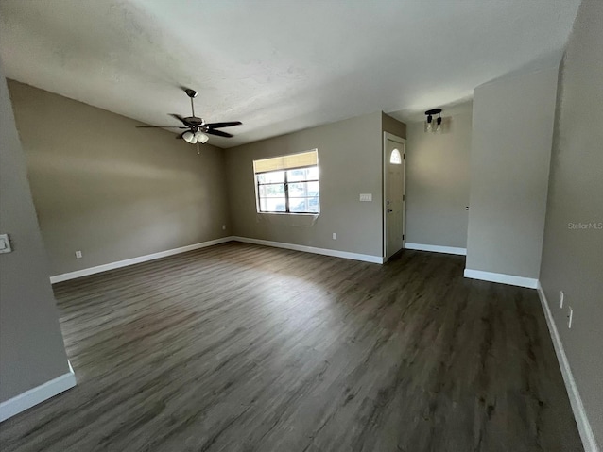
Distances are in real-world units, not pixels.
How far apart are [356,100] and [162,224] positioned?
15.9ft

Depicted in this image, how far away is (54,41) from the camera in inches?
113

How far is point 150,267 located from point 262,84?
159 inches

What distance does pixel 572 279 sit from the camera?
5.77 ft

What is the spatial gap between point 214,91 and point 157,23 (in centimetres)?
123

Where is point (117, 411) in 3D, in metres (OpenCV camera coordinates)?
(-1.22, 1.24, 1.66)

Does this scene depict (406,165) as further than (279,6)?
Yes

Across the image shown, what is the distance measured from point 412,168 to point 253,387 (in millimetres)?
4740

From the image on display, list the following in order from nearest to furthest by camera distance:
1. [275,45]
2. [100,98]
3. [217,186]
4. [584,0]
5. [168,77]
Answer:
[584,0], [275,45], [168,77], [100,98], [217,186]

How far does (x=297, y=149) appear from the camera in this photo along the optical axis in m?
5.30

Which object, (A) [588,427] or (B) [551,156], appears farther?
(B) [551,156]

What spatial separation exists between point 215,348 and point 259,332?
1.40ft

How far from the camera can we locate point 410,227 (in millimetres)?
5213

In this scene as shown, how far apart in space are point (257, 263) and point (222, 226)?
267 centimetres

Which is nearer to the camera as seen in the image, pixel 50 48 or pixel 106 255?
pixel 50 48

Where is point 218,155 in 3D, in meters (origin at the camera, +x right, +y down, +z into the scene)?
(-2.27, -1.95, 6.82)

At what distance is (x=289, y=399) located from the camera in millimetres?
1682

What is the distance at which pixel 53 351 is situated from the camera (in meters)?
1.80

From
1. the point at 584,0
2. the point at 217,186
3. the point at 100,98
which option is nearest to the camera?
the point at 584,0

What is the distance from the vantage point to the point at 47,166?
421cm

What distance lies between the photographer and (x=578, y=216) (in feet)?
5.61

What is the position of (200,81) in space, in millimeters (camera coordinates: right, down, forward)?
(-1371, -1976, 3385)

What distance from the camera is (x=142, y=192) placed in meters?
5.36
